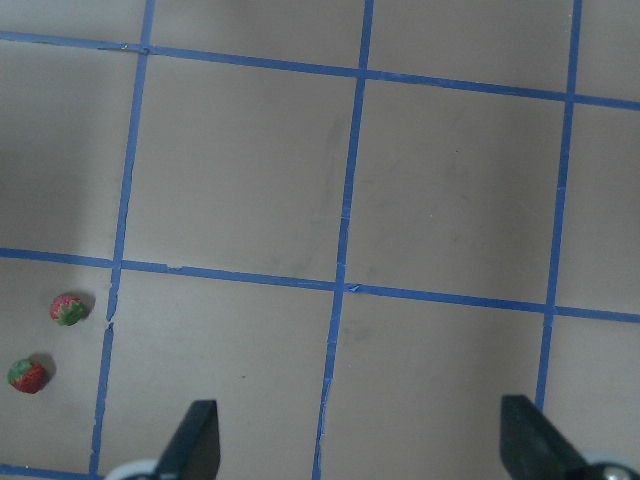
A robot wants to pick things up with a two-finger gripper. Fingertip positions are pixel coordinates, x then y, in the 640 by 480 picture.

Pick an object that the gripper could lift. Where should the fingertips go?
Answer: [[26, 397], [32, 350]]

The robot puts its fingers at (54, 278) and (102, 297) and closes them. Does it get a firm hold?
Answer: No

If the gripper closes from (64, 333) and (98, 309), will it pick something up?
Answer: No

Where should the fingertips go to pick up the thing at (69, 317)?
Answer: [[65, 285], [79, 333]]

